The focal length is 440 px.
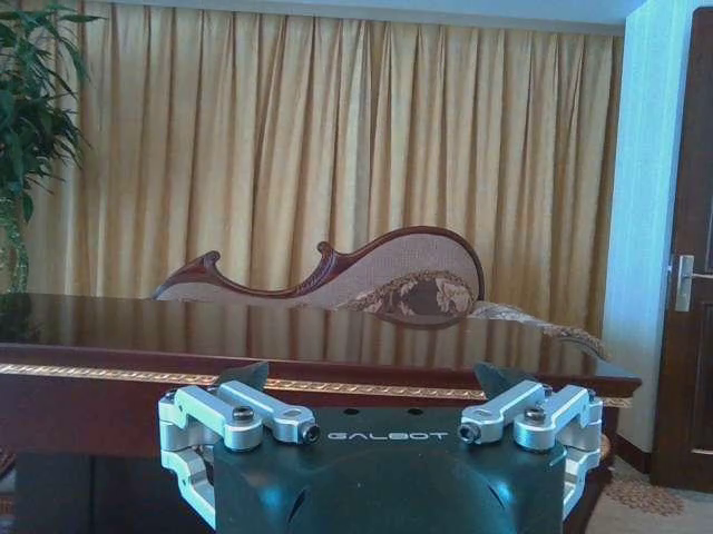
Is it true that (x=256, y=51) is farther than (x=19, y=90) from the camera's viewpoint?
Yes

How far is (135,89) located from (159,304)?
227.7 centimetres

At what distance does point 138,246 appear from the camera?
2.716m

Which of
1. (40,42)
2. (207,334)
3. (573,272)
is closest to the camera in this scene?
(207,334)

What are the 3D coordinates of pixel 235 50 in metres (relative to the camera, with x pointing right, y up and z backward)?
(-0.713, 1.349, -2.666)

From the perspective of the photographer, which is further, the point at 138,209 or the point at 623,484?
the point at 138,209

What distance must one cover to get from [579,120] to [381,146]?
1.286 metres

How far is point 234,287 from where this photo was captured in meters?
2.193

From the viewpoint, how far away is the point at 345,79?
8.766 ft

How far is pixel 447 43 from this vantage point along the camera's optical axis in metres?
2.715

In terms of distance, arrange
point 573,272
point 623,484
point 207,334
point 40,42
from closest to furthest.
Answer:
point 207,334
point 623,484
point 40,42
point 573,272

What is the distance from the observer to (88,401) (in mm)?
589

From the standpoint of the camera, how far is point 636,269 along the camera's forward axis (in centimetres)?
210.4

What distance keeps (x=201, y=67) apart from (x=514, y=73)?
1950 mm

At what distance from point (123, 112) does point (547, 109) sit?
264.4 cm

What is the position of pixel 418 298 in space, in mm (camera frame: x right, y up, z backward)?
(294, -129, -1926)

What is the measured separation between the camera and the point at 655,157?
201.2 centimetres

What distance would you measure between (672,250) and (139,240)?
2834 mm

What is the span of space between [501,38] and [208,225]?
2179mm

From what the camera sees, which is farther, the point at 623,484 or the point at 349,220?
the point at 349,220

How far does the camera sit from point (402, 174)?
2730mm

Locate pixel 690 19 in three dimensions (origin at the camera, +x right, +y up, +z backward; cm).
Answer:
(144.7, 107.0, -185.7)

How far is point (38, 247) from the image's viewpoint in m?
2.689
